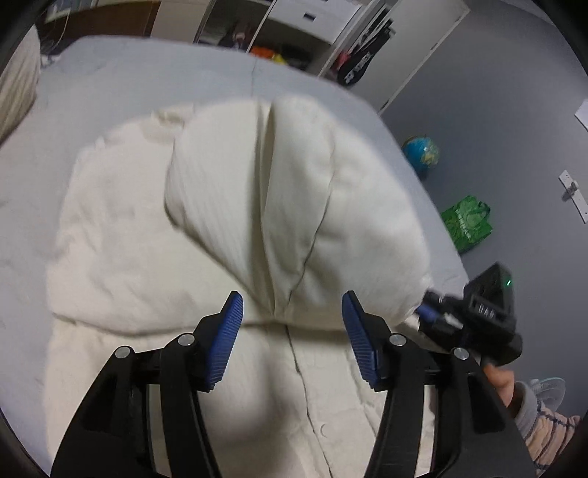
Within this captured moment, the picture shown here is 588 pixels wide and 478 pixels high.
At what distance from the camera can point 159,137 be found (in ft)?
0.862

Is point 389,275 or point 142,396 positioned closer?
point 142,396

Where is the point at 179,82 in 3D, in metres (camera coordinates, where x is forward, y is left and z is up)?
(0.409, 0.287, 0.391)

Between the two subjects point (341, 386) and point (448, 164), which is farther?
point (448, 164)

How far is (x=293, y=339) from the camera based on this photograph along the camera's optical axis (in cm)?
22.4

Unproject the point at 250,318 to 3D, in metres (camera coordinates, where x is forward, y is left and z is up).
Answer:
(0.202, 0.042, -0.075)

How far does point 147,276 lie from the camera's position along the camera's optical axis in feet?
0.586

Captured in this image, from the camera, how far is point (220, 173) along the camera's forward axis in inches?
7.33

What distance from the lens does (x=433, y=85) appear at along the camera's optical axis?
4.573ft

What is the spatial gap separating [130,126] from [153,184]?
0.141 metres

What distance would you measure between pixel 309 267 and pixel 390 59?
2.138 metres

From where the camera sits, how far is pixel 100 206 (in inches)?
7.27

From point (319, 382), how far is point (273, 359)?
57mm

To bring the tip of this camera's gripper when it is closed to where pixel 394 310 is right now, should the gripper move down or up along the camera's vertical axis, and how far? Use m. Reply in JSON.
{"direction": "down", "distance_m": 0.028}

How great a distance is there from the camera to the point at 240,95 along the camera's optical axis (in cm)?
47.8

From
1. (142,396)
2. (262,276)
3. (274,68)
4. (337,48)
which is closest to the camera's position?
(142,396)

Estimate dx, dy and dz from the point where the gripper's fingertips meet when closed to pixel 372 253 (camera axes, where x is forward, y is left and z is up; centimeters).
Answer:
(2.5, -5.6, 2.4)

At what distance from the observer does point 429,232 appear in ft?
1.774

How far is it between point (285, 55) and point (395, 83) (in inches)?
42.45

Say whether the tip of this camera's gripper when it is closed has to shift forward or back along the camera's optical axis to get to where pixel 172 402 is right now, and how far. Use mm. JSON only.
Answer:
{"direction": "back", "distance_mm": 87}

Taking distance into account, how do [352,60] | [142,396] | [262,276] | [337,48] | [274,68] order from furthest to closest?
[352,60], [337,48], [274,68], [262,276], [142,396]

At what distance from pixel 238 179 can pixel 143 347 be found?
17.1 cm

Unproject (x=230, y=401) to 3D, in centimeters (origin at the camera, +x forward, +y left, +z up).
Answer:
(15.4, 5.5, -14.2)

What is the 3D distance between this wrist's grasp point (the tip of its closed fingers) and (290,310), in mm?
56

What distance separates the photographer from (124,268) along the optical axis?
6.67 inches

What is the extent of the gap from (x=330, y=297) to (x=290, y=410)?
0.406ft

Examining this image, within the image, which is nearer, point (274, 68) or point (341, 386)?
point (341, 386)
